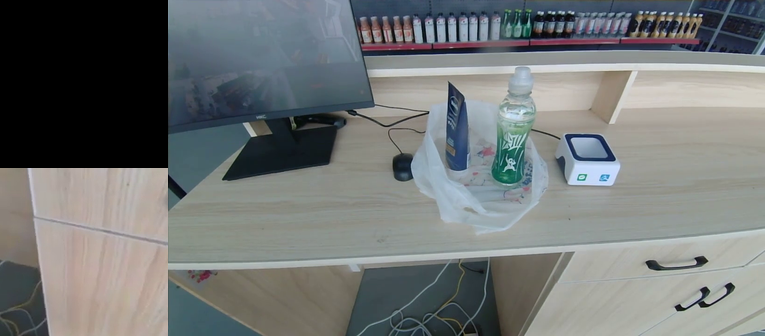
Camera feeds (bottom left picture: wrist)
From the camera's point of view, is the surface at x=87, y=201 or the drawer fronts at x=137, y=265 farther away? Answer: the drawer fronts at x=137, y=265
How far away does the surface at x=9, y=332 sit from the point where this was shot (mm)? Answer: 1116 millimeters
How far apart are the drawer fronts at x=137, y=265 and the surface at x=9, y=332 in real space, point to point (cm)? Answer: 82.7 centimeters
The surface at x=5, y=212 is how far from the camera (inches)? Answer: 46.1 inches
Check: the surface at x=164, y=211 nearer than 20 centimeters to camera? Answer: no
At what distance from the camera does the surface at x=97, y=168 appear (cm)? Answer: 31.8 centimeters
